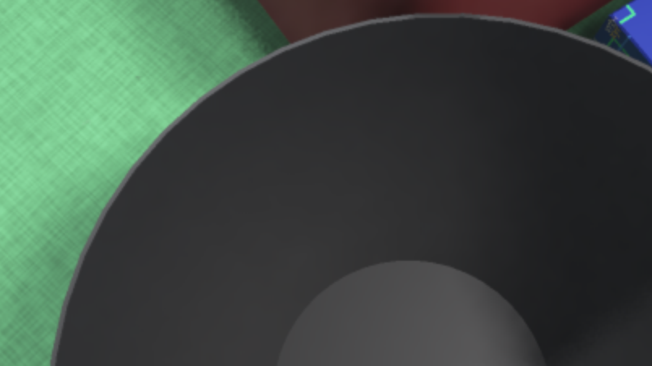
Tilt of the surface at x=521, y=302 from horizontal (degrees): 48
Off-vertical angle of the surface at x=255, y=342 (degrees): 41
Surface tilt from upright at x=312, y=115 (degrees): 15
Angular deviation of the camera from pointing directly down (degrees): 19
